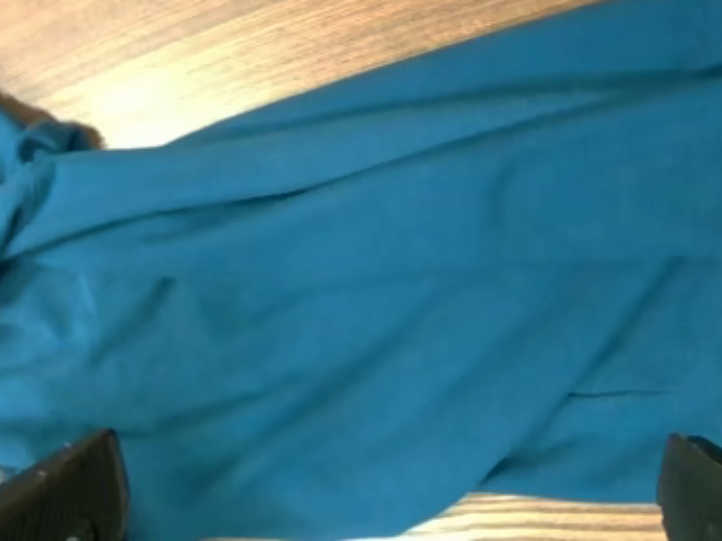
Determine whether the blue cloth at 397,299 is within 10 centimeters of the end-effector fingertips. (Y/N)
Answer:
N
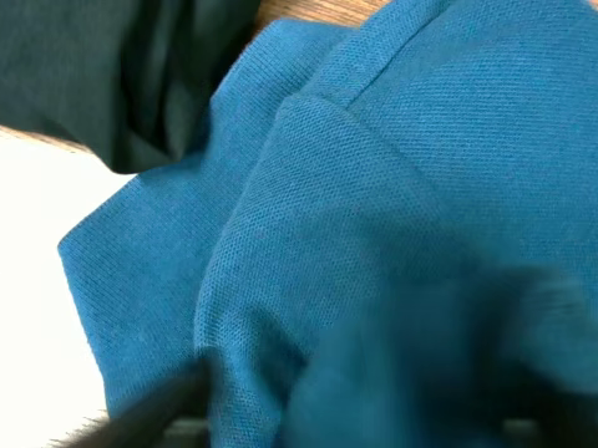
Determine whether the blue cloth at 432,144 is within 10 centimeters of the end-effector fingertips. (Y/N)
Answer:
Y
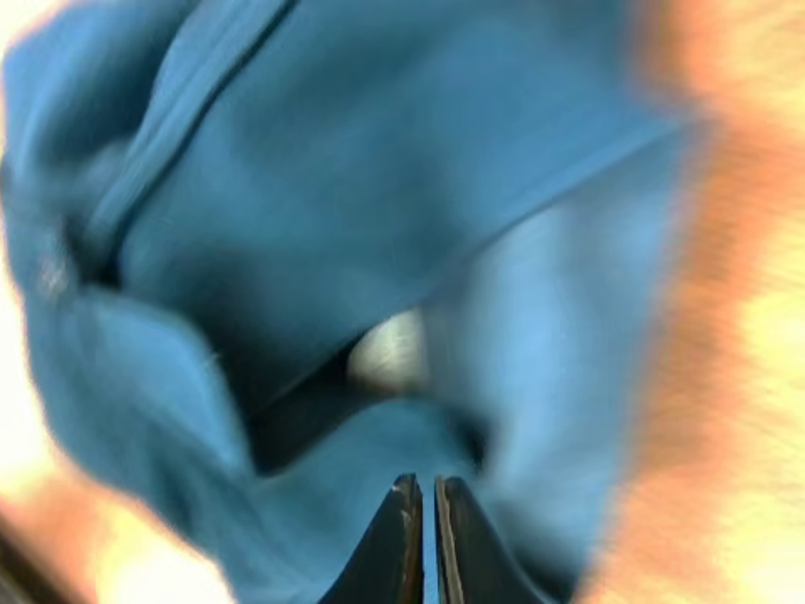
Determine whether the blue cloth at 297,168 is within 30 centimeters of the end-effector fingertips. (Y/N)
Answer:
Y
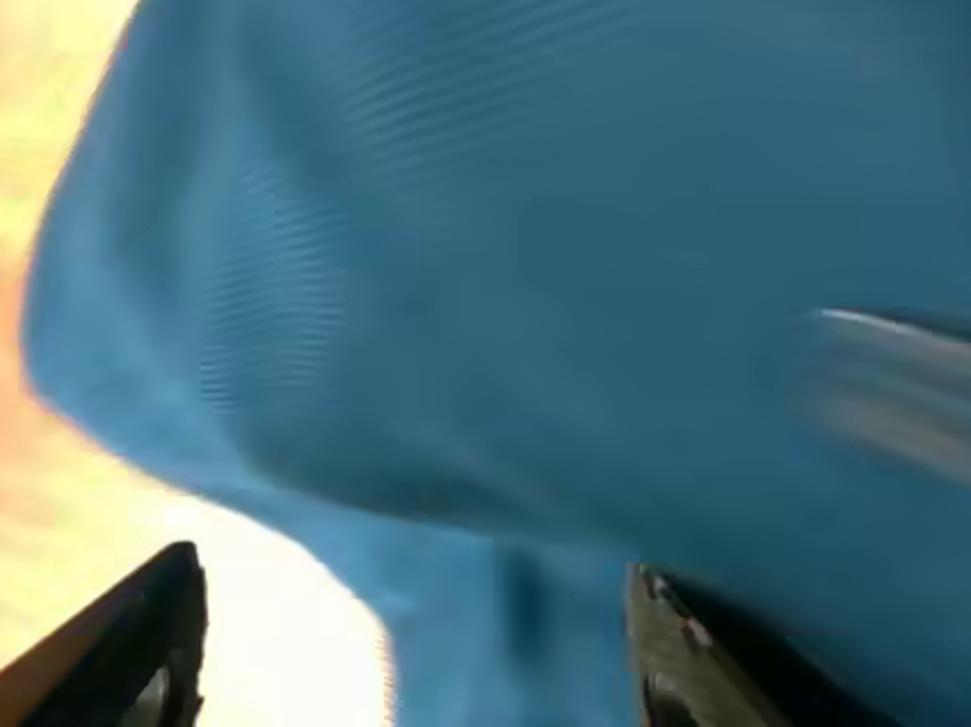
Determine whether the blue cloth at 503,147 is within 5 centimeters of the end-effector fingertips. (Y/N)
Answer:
N
